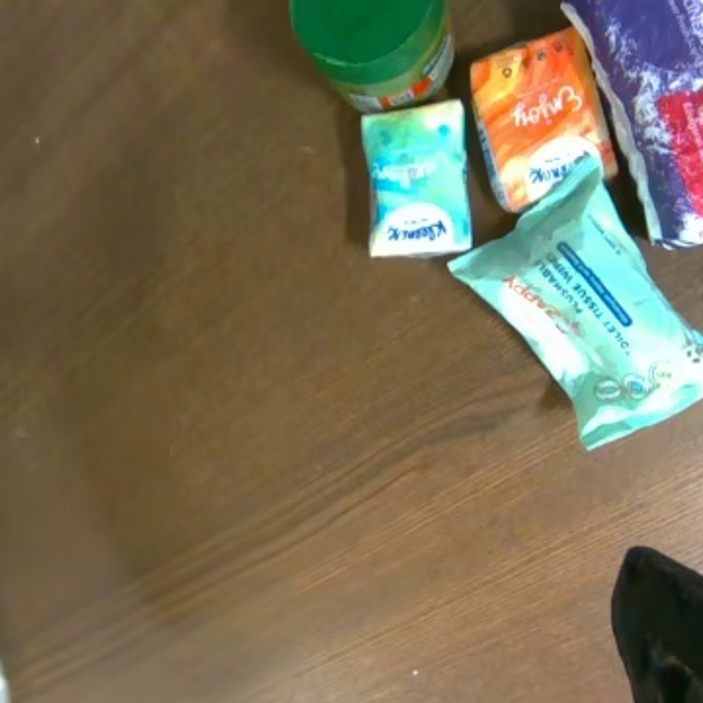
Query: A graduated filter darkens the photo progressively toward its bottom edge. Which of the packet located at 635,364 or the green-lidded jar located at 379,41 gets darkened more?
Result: the packet
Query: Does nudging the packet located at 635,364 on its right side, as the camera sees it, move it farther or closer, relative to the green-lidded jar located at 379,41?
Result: closer
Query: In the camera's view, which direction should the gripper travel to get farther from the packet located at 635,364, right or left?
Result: left
